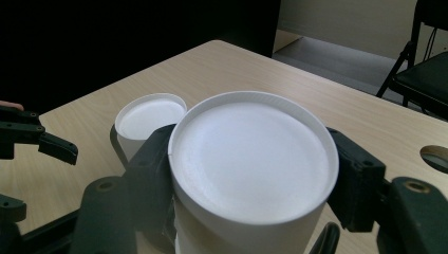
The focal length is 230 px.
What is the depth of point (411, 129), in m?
0.34
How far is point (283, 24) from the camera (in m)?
1.78
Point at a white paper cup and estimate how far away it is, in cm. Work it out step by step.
Position in the image: (157, 110)
Edge pixels: (118, 139), (175, 95)
Apparent span = √((175 − 118)² + (139 − 95)²) = 72 px
True span ≈ 5.5 cm
Depth = focal length × true span ÷ apparent span = 230 × 5.5 ÷ 72 = 17.6 cm
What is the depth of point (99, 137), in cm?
38.7
